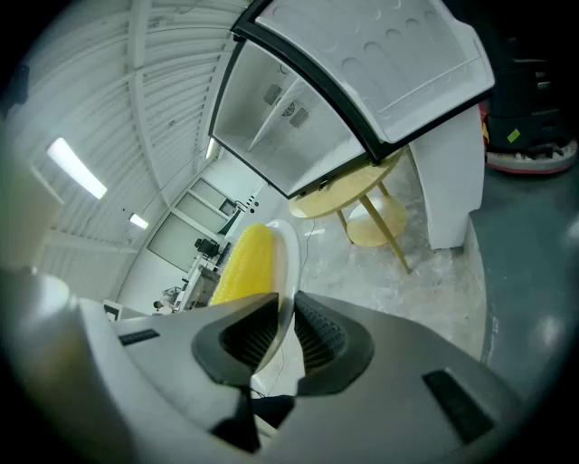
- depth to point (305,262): 1.4 m.
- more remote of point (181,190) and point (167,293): Point (181,190).
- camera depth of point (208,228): 4.7 m.
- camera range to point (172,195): 3.8 m.
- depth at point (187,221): 4.3 m.
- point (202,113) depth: 2.4 m.
